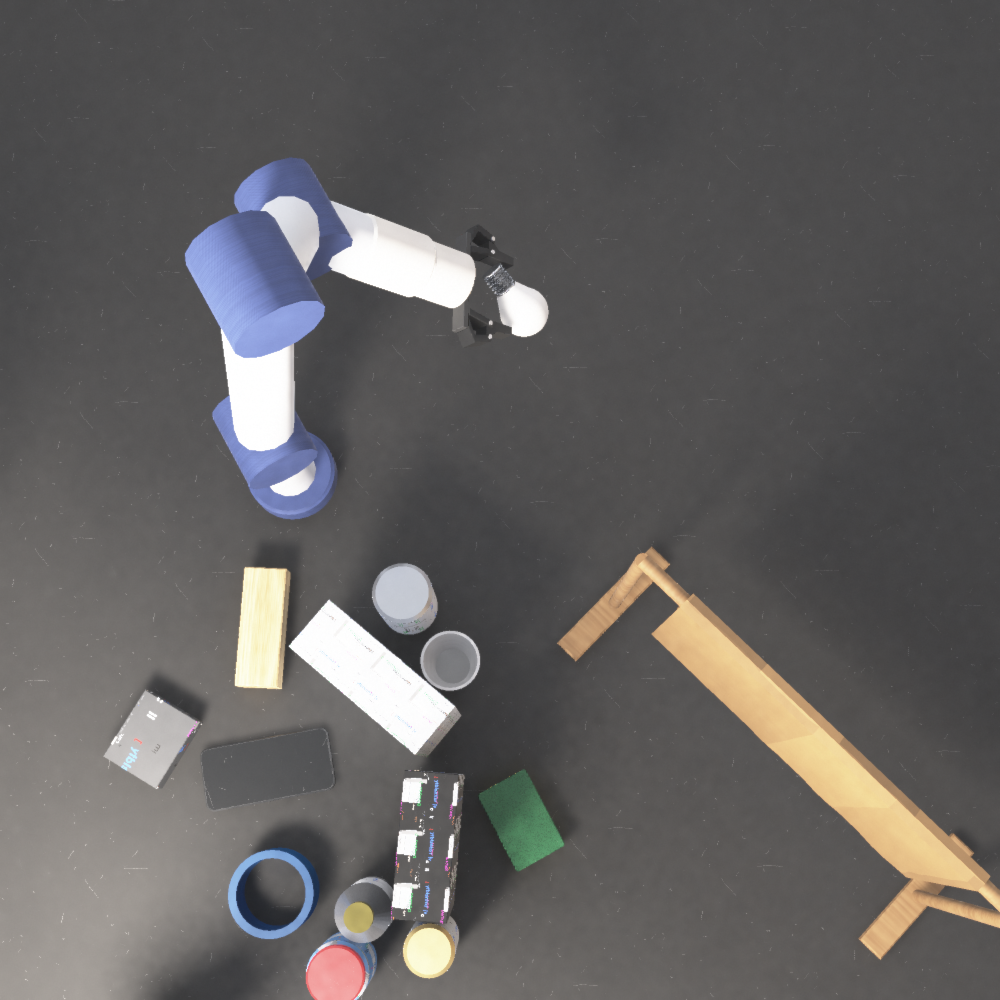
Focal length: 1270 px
Tell me if the can at (405, 598) is wider than 10 centimeters. Return a boolean.
False
Not the length, the width: how wide is the box at (153, 739), in cm? Tell me briefly.
Somewhere near 8 centimeters.
